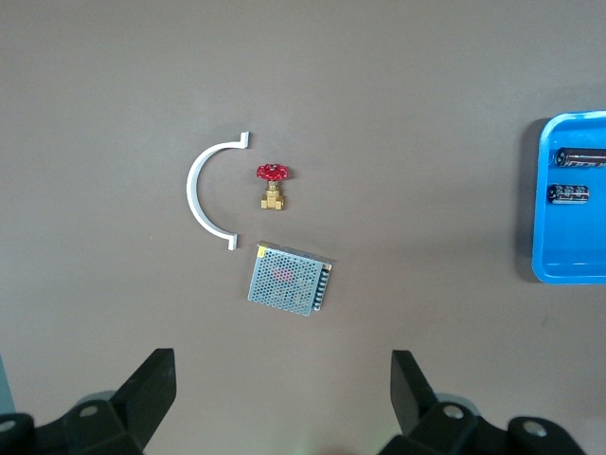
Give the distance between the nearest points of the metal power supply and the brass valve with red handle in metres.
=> 0.053 m
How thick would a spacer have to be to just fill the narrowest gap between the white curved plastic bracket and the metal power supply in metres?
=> 0.041 m
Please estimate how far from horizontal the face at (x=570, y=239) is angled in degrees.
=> 0°
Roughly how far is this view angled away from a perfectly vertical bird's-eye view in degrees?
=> 12°
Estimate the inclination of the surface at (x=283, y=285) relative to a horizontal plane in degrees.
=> 6°
